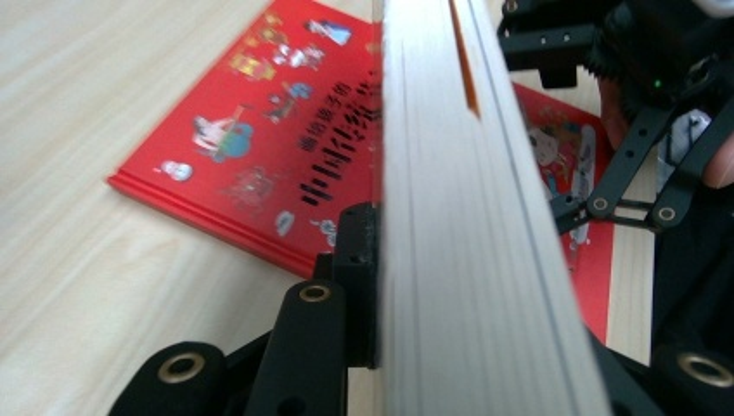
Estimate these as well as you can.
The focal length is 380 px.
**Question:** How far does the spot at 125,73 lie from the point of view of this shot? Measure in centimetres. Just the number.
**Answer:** 21.9

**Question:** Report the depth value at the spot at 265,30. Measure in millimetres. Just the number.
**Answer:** 236

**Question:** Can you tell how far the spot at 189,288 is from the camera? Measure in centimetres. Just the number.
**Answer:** 17.0

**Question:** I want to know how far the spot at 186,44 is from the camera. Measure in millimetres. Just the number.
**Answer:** 236

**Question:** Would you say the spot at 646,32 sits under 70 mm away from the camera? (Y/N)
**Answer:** N

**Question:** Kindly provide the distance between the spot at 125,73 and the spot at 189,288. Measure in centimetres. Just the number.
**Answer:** 13.9

